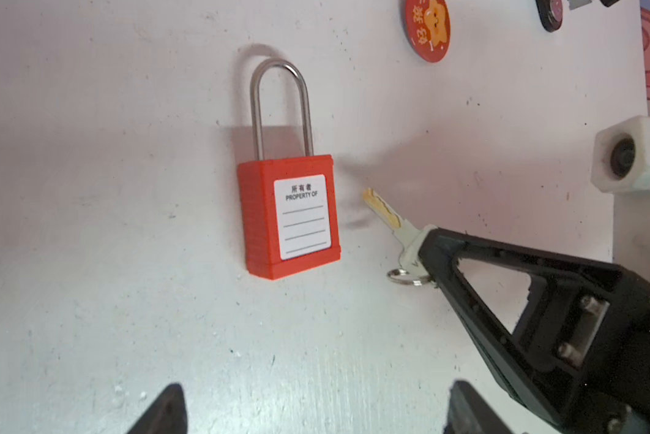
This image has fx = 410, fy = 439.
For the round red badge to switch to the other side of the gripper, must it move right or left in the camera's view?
left
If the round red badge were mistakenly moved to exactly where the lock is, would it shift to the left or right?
left
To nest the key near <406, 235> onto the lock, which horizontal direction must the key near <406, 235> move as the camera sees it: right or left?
left
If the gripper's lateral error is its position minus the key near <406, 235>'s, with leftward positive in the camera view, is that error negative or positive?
positive
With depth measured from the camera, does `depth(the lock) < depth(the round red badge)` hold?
yes
